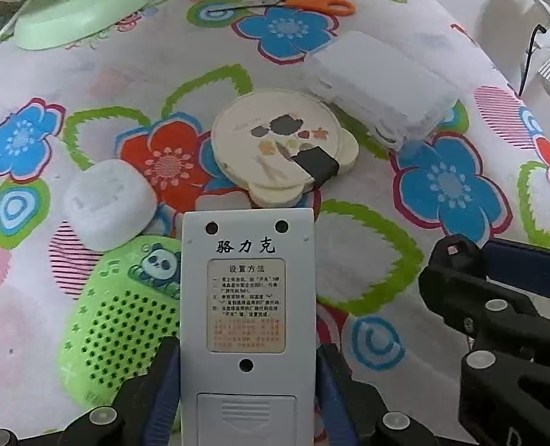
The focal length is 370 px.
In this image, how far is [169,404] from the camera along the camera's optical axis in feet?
0.298

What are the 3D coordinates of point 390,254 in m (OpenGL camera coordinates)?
(0.058, -0.015, -0.176)

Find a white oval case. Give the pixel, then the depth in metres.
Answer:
(110,201), 0.160 metres

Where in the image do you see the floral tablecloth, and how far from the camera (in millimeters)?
(136, 90), 228 millimeters

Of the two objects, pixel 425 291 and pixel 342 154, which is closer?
pixel 425 291

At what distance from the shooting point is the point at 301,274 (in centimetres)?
11.2

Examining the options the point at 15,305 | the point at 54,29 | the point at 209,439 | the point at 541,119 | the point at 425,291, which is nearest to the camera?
the point at 209,439

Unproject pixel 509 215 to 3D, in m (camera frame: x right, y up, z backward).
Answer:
(0.144, 0.008, -0.190)

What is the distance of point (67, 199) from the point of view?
0.165 meters

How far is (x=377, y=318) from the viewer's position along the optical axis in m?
0.161

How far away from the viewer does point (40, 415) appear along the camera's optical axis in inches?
5.22

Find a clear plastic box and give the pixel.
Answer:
(385,84)

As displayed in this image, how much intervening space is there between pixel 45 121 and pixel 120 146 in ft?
0.251

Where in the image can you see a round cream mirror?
[282, 144]

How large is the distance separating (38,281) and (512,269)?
229 millimetres

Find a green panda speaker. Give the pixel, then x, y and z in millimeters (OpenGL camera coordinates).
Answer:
(118, 315), at (-71, -42, -151)

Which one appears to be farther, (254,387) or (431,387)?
(431,387)

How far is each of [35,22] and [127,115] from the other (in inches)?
7.56

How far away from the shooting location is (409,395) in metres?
0.145

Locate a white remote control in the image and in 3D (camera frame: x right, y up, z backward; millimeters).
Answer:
(246, 315), at (-9, -29, -109)

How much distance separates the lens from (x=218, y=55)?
0.245 meters

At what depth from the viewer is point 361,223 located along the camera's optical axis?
0.184m

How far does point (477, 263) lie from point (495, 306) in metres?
0.057
